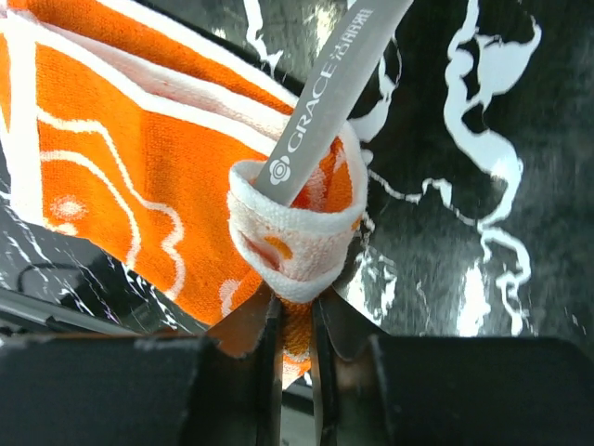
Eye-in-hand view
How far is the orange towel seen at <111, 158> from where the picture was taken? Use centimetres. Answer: 17.7 centimetres
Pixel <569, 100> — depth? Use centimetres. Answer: 10.2 centimetres
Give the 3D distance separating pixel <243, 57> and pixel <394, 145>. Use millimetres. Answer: 65 millimetres
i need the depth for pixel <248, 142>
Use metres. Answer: 0.142 metres
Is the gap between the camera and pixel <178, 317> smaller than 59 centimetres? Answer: yes
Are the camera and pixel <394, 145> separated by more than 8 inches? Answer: no
